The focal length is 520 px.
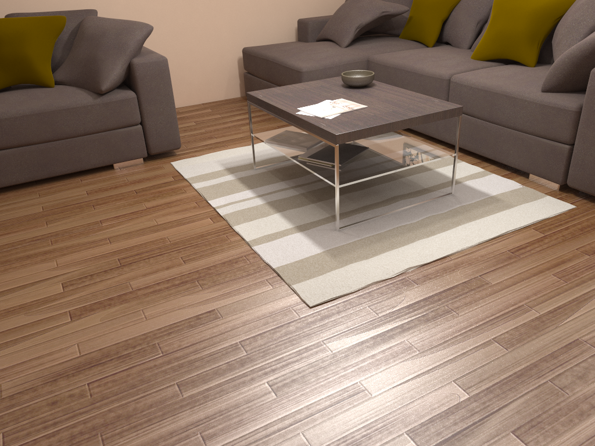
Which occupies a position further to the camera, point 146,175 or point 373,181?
point 146,175

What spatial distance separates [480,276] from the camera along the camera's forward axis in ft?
7.88

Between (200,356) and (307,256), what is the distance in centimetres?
82

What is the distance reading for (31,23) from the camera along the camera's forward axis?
3.73m

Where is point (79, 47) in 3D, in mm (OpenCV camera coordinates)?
(-1584, -1275, 3750)

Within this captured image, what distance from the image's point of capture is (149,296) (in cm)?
238

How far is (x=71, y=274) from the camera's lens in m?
2.58

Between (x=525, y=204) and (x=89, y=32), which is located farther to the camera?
(x=89, y=32)

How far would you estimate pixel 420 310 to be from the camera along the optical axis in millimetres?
2202

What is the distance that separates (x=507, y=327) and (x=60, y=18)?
3.64m

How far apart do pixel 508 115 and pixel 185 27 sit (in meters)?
3.26

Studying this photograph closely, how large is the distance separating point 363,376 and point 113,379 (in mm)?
930

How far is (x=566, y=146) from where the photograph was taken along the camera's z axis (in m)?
3.03

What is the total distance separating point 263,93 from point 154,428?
230cm

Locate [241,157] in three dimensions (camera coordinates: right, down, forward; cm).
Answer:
(-43, -50, 393)

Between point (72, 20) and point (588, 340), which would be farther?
point (72, 20)

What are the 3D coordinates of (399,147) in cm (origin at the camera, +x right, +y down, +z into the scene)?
(63, -47, 320)

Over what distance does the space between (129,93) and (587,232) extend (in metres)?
3.04

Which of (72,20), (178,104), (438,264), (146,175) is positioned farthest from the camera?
(178,104)

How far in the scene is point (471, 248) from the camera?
2624 millimetres

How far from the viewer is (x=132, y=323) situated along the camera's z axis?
221 cm

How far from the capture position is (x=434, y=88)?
3.84 m

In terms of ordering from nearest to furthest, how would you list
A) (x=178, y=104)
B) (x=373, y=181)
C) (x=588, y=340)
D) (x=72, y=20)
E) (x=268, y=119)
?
(x=588, y=340) < (x=373, y=181) < (x=72, y=20) < (x=268, y=119) < (x=178, y=104)
